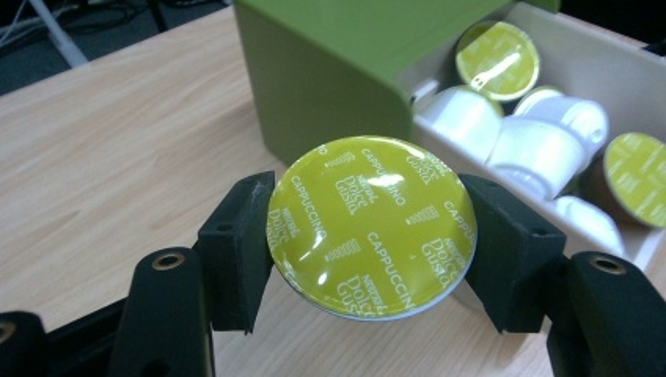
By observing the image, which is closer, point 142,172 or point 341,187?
point 341,187

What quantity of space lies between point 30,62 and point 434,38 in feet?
6.294

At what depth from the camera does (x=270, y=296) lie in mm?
219

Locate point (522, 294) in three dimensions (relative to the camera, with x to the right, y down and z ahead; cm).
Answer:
(3.9, 2.2, 6.9)

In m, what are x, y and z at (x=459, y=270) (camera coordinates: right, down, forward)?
(0.027, 0.018, 0.073)

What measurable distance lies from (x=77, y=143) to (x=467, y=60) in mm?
326

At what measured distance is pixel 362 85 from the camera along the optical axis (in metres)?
0.154

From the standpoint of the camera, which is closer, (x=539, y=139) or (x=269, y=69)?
(x=539, y=139)

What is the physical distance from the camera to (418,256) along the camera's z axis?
0.073m

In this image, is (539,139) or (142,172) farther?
(142,172)

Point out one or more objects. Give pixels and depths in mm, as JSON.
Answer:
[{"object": "Dolce Gusto cappuccino capsule", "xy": [371, 226], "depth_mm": 76}]

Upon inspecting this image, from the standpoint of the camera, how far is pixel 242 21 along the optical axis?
203mm

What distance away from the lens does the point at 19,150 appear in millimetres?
297

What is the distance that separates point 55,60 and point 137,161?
1646 millimetres

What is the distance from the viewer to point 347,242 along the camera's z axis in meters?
0.075

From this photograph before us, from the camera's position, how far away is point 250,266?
72 millimetres

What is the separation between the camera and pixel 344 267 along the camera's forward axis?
0.240 feet

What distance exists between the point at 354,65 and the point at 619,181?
0.149 metres
